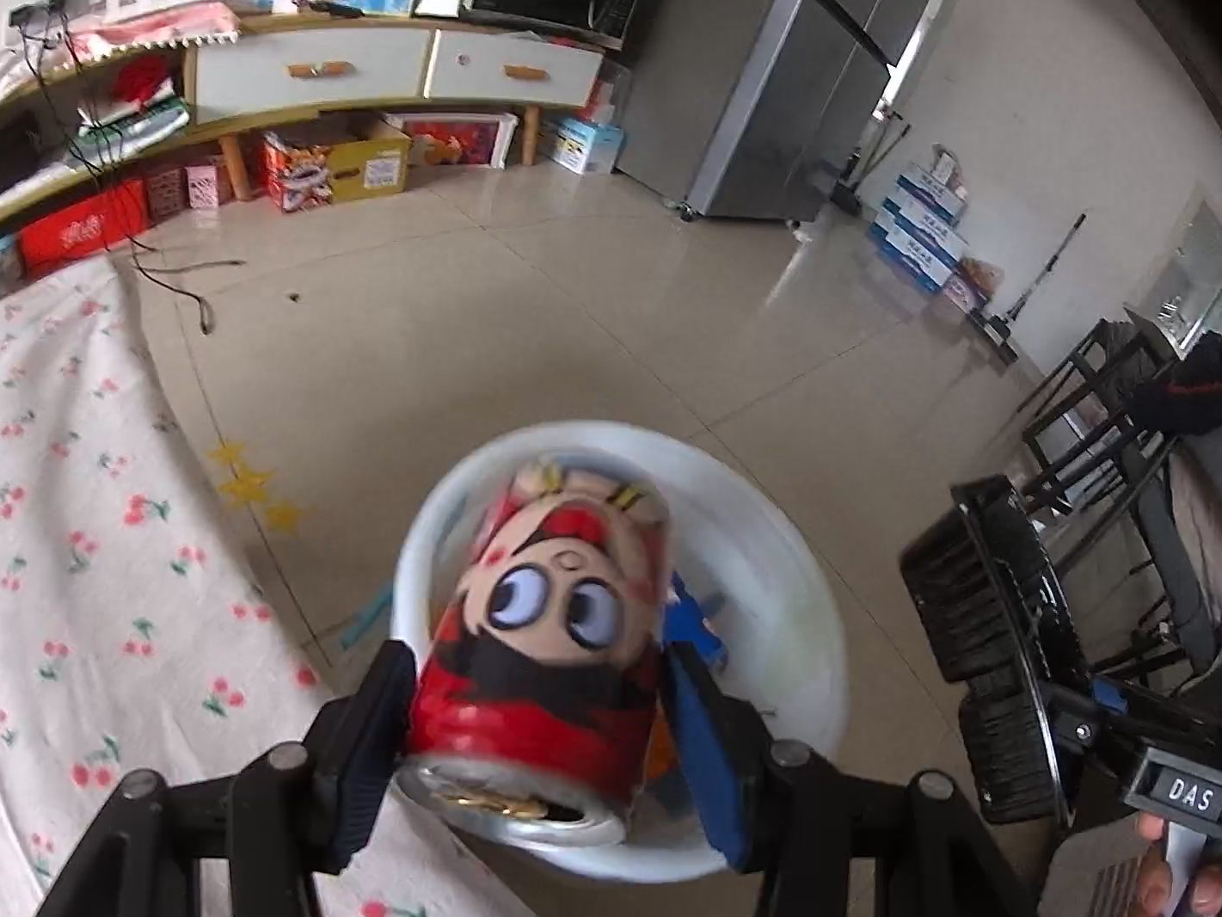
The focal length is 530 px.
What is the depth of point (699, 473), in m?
0.25
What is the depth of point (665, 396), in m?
0.77
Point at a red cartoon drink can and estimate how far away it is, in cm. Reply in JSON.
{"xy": [531, 715], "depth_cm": 8.4}
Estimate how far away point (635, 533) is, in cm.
11.2
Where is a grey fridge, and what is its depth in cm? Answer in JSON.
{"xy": [756, 89], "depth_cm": 88.8}
